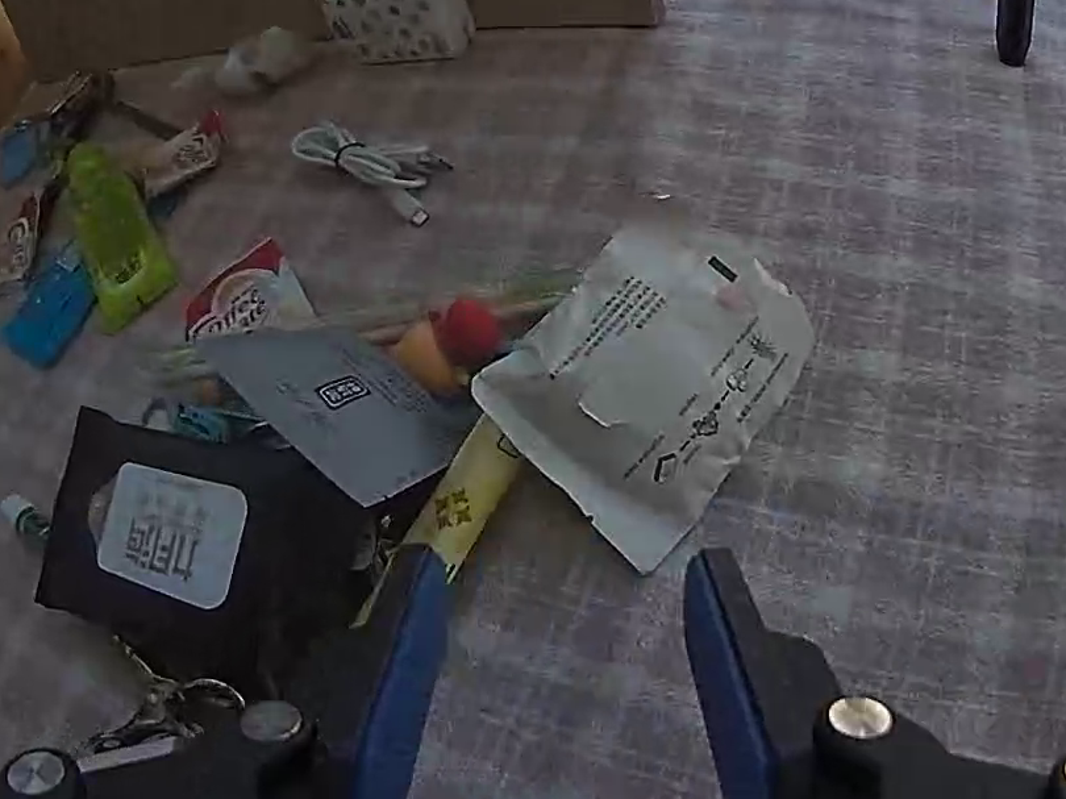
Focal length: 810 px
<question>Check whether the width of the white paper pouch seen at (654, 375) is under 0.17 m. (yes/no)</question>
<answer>Yes</answer>
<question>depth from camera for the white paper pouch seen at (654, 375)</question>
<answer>0.231 m</answer>
